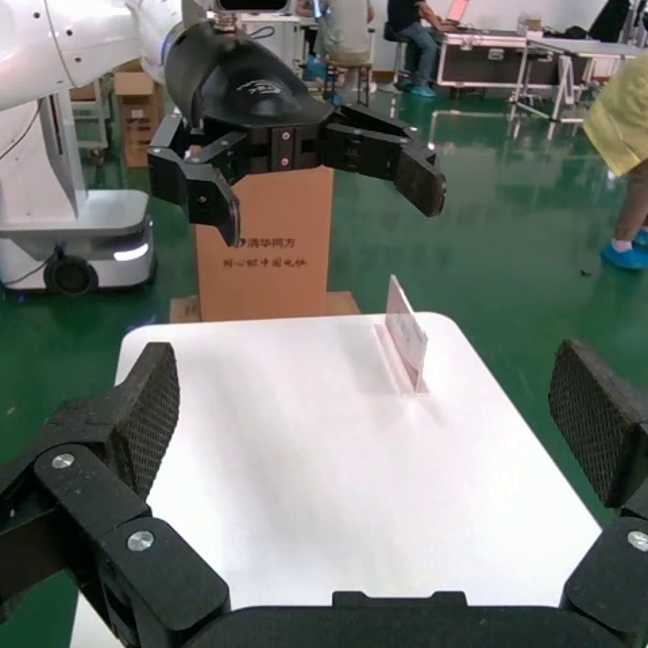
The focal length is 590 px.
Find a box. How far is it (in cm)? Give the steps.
Location: (261, 276)
Opposite edges: (197, 248), (329, 241)
Span in the image = √((329 − 197)² + (248 − 241)²) = 132 px
Physical span ≈ 34.1 cm
Distance = focal length × physical span ÷ span in the image = 590 × 34.1 ÷ 132 = 152.4 cm
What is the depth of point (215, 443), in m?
0.784
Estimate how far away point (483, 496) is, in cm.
70.3
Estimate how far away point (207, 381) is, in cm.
89.4
